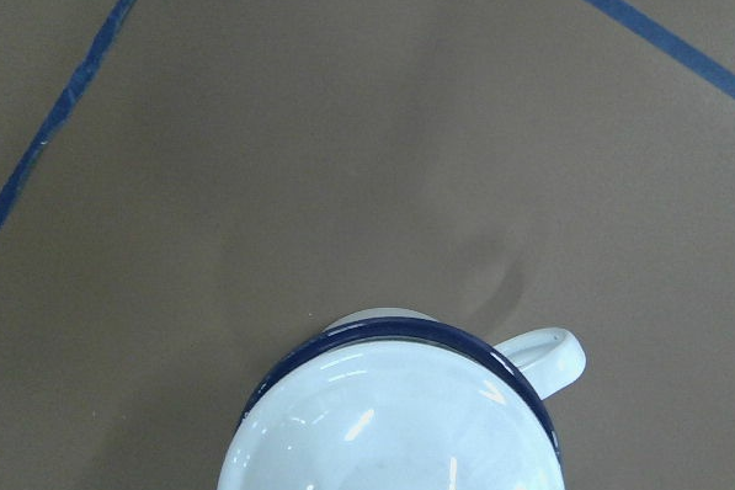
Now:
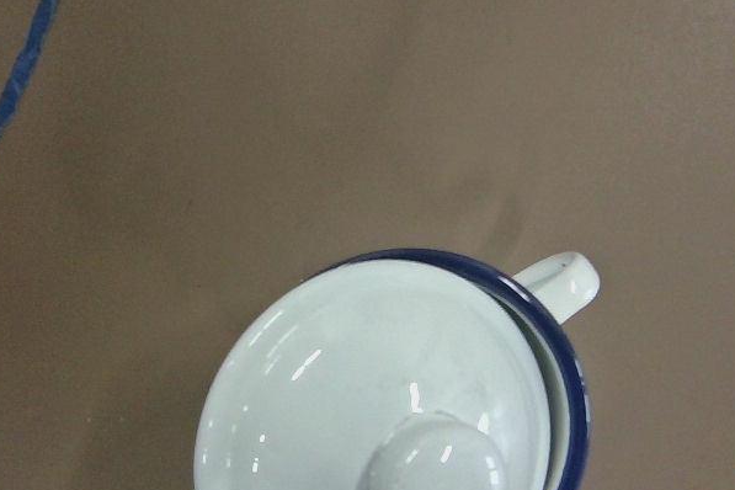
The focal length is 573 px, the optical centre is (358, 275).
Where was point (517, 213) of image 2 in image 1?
[520, 282]
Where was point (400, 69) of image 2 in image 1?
[431, 133]
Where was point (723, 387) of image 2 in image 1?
[688, 471]
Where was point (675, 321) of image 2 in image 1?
[652, 404]
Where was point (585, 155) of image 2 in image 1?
[590, 238]
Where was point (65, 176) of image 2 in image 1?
[105, 186]
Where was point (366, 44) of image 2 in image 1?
[402, 106]
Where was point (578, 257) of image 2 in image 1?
[568, 336]
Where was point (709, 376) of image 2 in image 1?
[677, 459]
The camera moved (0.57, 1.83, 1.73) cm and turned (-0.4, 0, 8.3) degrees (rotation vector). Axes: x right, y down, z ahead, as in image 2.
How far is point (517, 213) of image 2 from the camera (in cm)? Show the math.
In image 1: (520, 282)
Lens distortion: small
Corrected for the turn = (520, 282) rotated by (0.4, 0, -8.3) degrees = (519, 255)
Parallax in y = 255 - 213 = 42 px
Pixels from centre = 255 - 275 = -20 px
Depth = (focal length · move down - pixels from centre · move ahead) / parallax = (573 · 1.83 - (-20) · 1.73) / 42 = (1048.59 - (-34.6)) / 42 = 1083.19 / 42 = 25.8 cm
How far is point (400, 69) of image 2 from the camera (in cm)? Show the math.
In image 1: (431, 133)
Lens distortion: small
Corrected for the turn = (431, 133) rotated by (0.4, 0, -8.3) degrees = (410, 120)
Parallax in y = 120 - 69 = 51 px
Pixels from centre = 120 - 275 = -155 px
Depth = (focal length · move down - pixels from centre · move ahead) / parallax = (573 · 1.83 - (-155) · 1.73) / 51 = (1048.59 - (-268.15)) / 51 = 1316.74 / 51 = 25.8 cm
